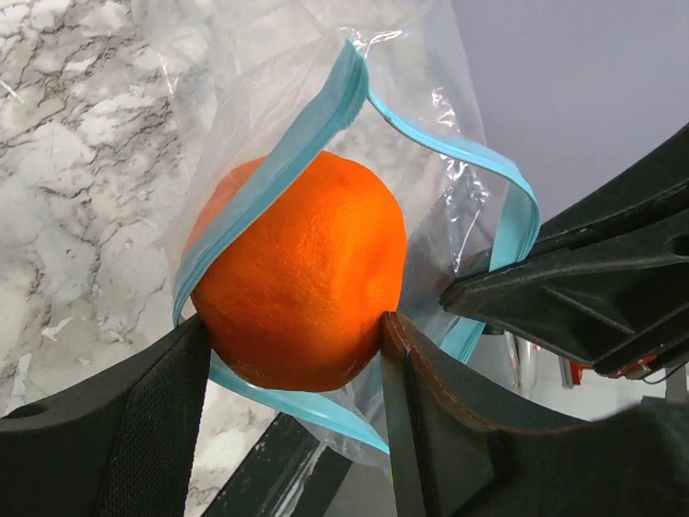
distance from camera to the round orange toy fruit	11.5 centimetres.
the round orange toy fruit span across	6.5 centimetres.
